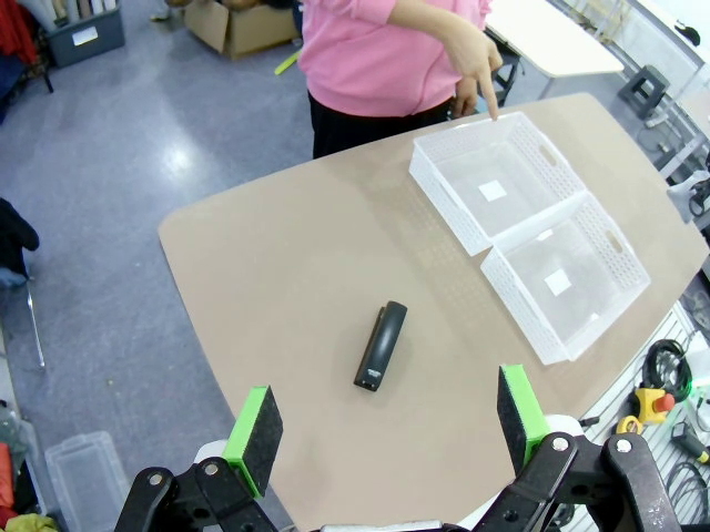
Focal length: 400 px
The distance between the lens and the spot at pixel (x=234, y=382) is 49.5 cm.
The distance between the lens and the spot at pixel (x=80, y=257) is 141.6 cm.
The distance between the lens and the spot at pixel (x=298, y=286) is 56.9 cm.
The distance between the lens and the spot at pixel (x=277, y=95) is 198.6 cm.
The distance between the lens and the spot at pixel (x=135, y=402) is 123.3 cm.
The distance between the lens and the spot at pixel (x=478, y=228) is 58.5 cm.
